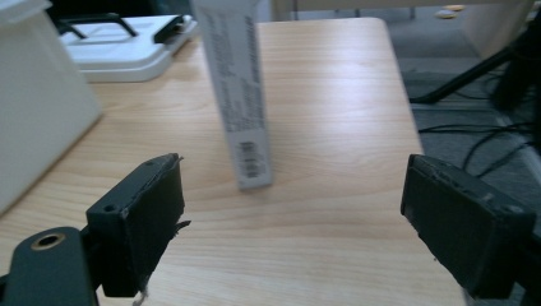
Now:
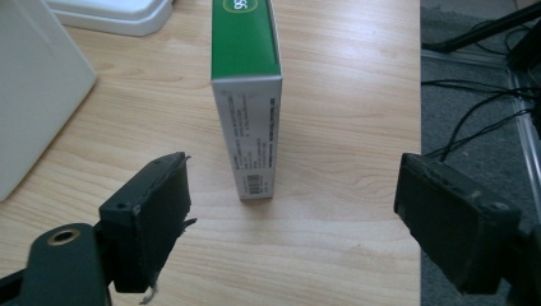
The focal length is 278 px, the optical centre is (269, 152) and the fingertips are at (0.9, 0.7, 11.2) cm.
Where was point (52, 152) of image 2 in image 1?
[52, 174]
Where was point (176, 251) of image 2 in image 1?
[173, 245]
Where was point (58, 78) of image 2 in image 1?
[65, 104]
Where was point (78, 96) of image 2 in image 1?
[82, 124]
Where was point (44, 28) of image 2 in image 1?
[58, 59]
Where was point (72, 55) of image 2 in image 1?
[80, 87]
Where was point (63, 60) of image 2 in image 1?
[71, 89]
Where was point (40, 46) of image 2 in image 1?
[52, 73]
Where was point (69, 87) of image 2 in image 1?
[75, 114]
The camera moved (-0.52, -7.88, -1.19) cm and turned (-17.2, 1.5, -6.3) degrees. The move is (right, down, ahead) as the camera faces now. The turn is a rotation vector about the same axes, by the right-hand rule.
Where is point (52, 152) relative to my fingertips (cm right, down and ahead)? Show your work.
Same point in image 1: (52, 174)
Lens distortion: small
With the camera's turn undone = (52, 174) rotated by (17.2, -1.5, 6.3) degrees = (36, 63)
Parallax in y = 63 - 152 = -89 px
Pixels from centre = 63 - 152 = -89 px
Depth = (focal length * move down - pixels from centre * move ahead) / parallax = (278 * (-7.88) - (-89) * (-1.19)) / (-89) = (-2190.64 - 105.91) / (-89) = -2296.55 / (-89) = 25.8 cm
Right of the camera ~ -20.4 cm
Down from the camera ~ 0.0 cm
From the fingertips = (right, down, depth) - fingertips = (-20.4, 0.0, 25.8) - (0.9, 0.7, 11.2) = (-21.3, -0.7, 14.6) cm
Would closing now pinch that exact spot? no
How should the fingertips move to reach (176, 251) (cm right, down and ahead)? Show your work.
Same point in image 1: (173, 245)
Lens distortion: small
With the camera's turn undone = (173, 245) rotated by (17.2, -1.5, 6.3) degrees = (165, 148)
Parallax in y = 148 - 251 = -103 px
Pixels from centre = 148 - 152 = -4 px
Depth = (focal length * move down - pixels from centre * move ahead) / parallax = (278 * (-7.88) - (-4) * (-1.19)) / (-103) = (-2190.64 - 4.76) / (-103) = -2195.4 / (-103) = 21.3 cm
Right of the camera = (x - centre x) * depth / focal length = (176 - 269) * 21.3 / 278 = -7.1 cm
Down from the camera = (y - centre y) * depth / focal length = (251 - 152) * 21.3 / 278 = 7.6 cm
From the fingertips = (right, down, depth) - fingertips = (-7.1, 7.6, 21.3) - (0.9, 0.7, 11.2) = (-8.0, 6.9, 10.1) cm
Would closing now pinch that exact spot? no
